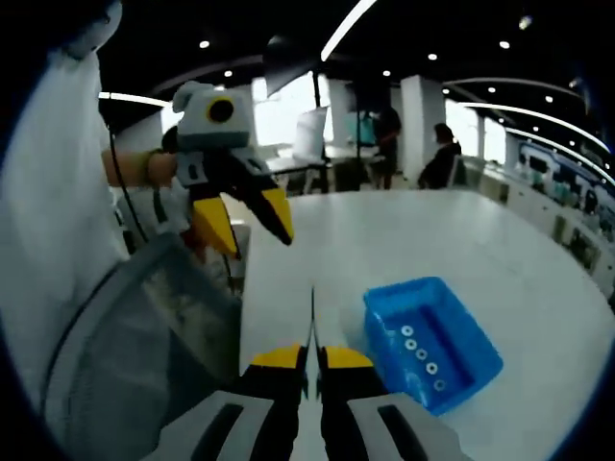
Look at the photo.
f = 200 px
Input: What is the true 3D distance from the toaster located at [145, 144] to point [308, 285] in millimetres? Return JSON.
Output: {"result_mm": null}
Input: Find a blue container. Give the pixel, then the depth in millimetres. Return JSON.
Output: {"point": [456, 331], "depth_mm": 195}
